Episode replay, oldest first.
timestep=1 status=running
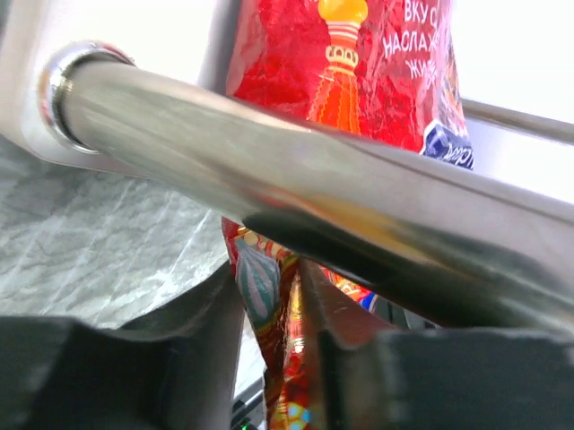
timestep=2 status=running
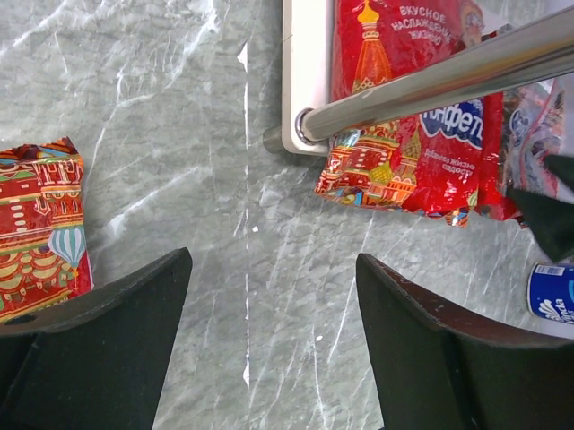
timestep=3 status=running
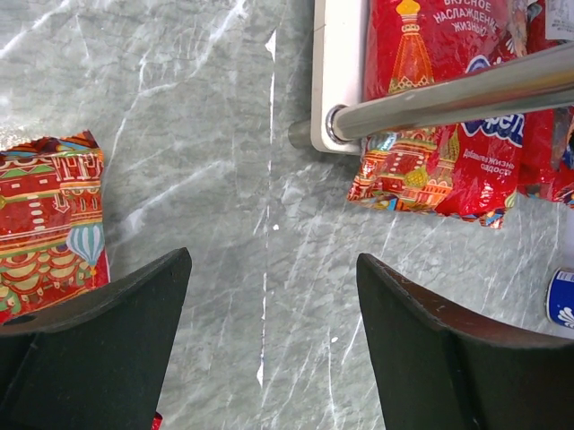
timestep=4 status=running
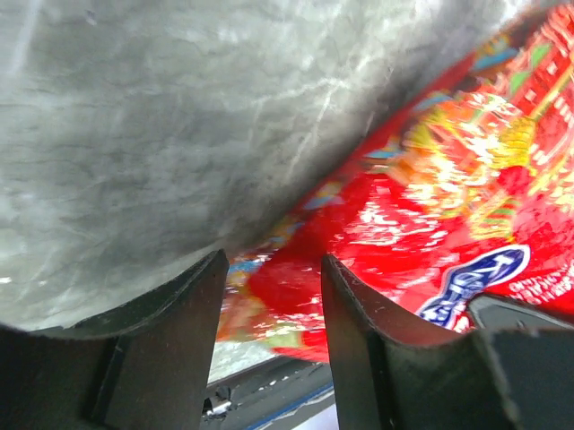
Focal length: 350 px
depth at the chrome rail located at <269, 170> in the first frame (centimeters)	6.9
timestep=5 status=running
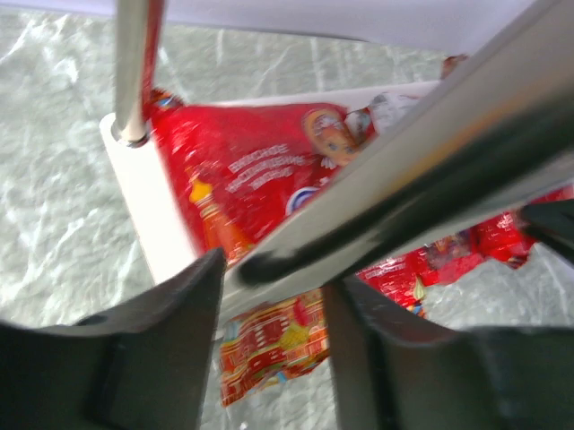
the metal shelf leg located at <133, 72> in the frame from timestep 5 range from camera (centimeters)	21.7
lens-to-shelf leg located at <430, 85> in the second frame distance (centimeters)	17.3
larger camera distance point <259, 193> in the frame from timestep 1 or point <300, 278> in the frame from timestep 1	point <300, 278> in the frame from timestep 1
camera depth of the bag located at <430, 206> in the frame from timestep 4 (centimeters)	14.4
